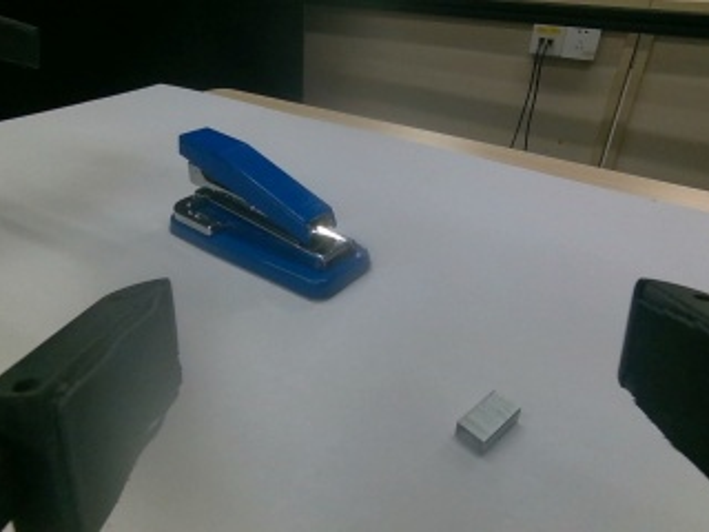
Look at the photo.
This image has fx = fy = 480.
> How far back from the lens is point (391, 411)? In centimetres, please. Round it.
19 centimetres
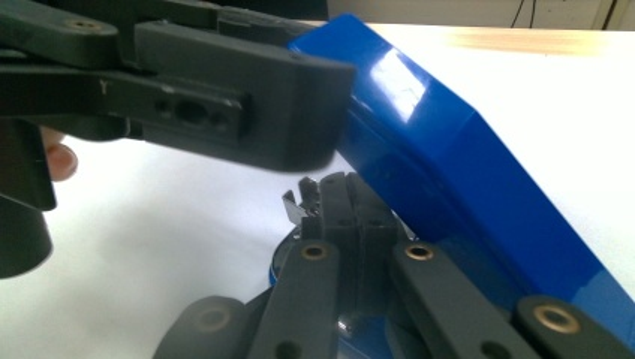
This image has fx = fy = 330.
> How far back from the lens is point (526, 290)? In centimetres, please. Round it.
7 centimetres
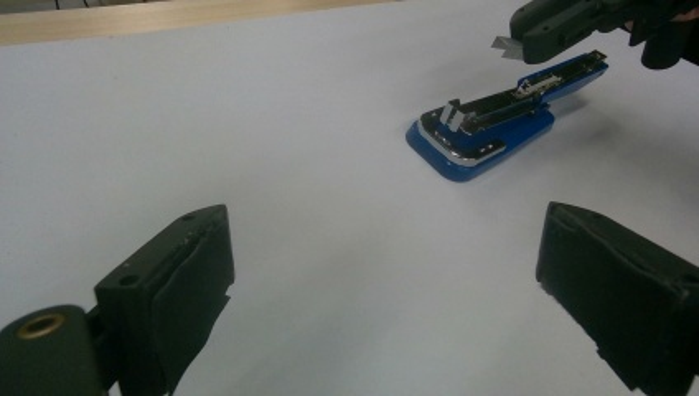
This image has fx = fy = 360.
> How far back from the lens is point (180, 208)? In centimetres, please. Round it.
19 centimetres
